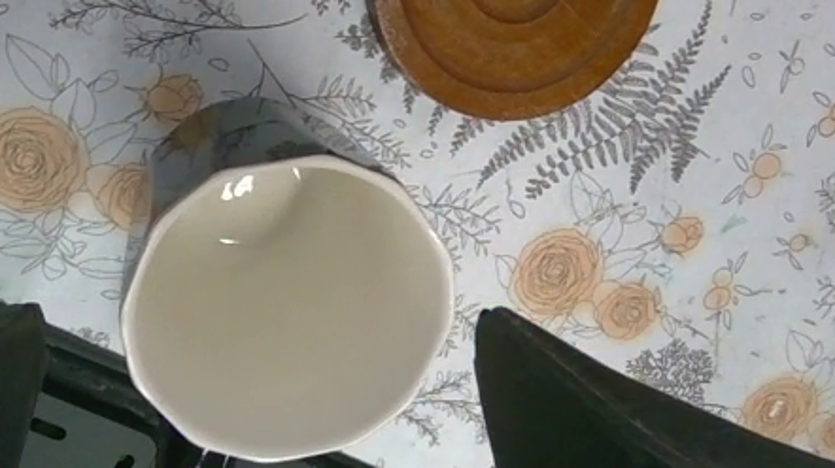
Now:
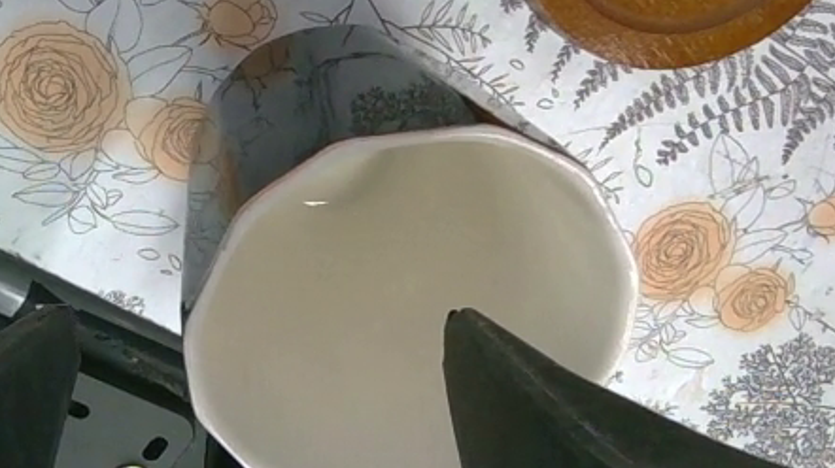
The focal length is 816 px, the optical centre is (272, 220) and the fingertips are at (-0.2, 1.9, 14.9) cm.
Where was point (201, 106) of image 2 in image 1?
[145, 169]
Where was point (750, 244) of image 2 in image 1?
[617, 262]
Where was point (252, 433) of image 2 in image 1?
[183, 406]
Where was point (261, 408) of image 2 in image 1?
[188, 384]
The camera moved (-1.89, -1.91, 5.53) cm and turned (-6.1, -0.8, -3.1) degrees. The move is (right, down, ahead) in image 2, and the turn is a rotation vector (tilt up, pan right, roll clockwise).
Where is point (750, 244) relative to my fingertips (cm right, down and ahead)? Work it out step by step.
Match in image 1: (617, 262)
Lens distortion: small
With the camera's turn undone = (617, 262) rotated by (6.1, 0.8, 3.1) degrees = (630, 194)
Parallax in x = 630 - 750 = -120 px
Pixels from centre = 630 - 272 = 358 px
Depth = (focal length * move right - pixels from centre * move ahead) / parallax = (816 * (-1.89) - 358 * 5.53) / (-120) = (-1542.24 - 1979.74) / (-120) = -3521.98 / (-120) = 29.3 cm
Right of the camera ≈ 17.4 cm
Down from the camera ≈ 0.9 cm
Offset = (right, down, depth) - fingertips = (17.4, 0.9, 29.3) - (-0.2, 1.9, 14.9) = (17.6, -1.0, 14.4) cm
Would closing now pinch that exact spot? no
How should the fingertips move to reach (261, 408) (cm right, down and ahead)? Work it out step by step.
Match in image 1: (188, 384)
Lens distortion: small
With the camera's turn undone = (188, 384) rotated by (6.1, 0.8, 3.1) degrees = (194, 291)
Parallax in y = 291 - 408 = -117 px
Pixels from centre = 291 - 220 = 71 px
Depth = (focal length * move down - pixels from centre * move ahead) / parallax = (816 * (-1.91) - 71 * 5.53) / (-117) = (-1558.56 - 392.63) / (-117) = -1951.19 / (-117) = 16.7 cm
Right of the camera = (x - centre x) * depth / focal length = (261 - 272) * 16.7 / 816 = -0.2 cm
Down from the camera = (y - centre y) * depth / focal length = (408 - 220) * 16.7 / 816 = 3.8 cm
Offset = (right, down, depth) - fingertips = (-0.2, 3.8, 16.7) - (-0.2, 1.9, 14.9) = (0.0, 1.9, 1.8) cm
Would closing now pinch that exact spot? no
